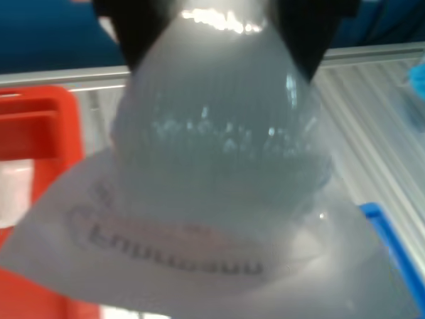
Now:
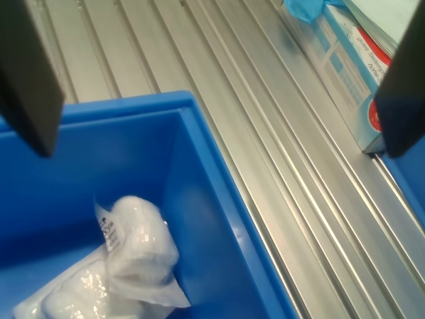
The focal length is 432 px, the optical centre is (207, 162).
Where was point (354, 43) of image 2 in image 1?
out of view
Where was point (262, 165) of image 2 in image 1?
[407, 247]
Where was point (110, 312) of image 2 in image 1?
out of view
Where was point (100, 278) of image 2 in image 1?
out of view
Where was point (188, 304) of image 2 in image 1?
out of view
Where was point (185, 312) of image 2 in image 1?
out of view
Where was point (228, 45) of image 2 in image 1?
[358, 125]
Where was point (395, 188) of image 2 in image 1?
out of view
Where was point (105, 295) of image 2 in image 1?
out of view
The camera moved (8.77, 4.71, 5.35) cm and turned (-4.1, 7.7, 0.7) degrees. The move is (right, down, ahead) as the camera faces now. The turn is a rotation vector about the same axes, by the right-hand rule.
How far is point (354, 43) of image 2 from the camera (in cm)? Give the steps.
Match in image 1: out of view, so can't triangulate
Estimated depth ≈ 45.3 cm
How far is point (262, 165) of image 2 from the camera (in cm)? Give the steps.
Match in image 1: (407, 247)
Lens distortion: small
With the camera's turn undone = (407, 247) rotated by (4.1, -7.7, -0.7) degrees = (339, 210)
Shift in x = 339 - 262 = 77 px
Pixels from centre = 339 - 207 = 132 px
Depth = (focal length * move right - pixels from centre * move ahead) / shift = (432 * 8.77 - 132 * 5.35) / 77 = (3788.64 - 706.2) / 77 = 3082.44 / 77 = 40.0 cm
